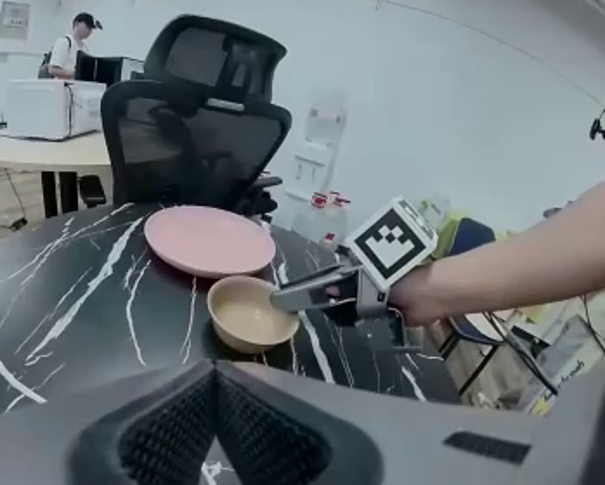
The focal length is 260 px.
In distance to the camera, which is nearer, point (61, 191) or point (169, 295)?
point (169, 295)

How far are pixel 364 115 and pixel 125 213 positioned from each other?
2050 millimetres

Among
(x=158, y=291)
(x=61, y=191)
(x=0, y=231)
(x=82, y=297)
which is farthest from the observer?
(x=0, y=231)

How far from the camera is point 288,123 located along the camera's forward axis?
2.410 ft

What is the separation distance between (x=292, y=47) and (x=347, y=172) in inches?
44.94

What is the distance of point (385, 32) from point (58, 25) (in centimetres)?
435.0

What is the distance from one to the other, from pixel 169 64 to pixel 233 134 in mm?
230

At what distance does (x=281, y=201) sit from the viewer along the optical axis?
2184 millimetres

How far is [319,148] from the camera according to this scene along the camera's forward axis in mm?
2023

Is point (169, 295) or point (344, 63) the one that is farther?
point (344, 63)

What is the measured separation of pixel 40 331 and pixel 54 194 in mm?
1318

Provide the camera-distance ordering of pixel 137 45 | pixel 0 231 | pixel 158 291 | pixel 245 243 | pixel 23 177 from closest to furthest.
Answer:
pixel 158 291 → pixel 245 243 → pixel 0 231 → pixel 23 177 → pixel 137 45

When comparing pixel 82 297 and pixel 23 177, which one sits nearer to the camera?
pixel 82 297

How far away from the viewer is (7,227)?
1052 millimetres

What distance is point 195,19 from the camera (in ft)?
1.273

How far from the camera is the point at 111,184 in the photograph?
0.770 m

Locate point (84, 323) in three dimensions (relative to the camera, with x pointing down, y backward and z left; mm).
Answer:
(101, -229, 249)

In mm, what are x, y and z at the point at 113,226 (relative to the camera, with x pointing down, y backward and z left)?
(-33, -417, 362)

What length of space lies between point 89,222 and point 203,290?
289mm

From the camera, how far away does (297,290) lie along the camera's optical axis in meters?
0.315

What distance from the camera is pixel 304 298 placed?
1.028 ft

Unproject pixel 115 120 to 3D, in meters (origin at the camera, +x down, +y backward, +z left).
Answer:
(-0.272, -0.428, 0.380)

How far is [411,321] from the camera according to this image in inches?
11.91
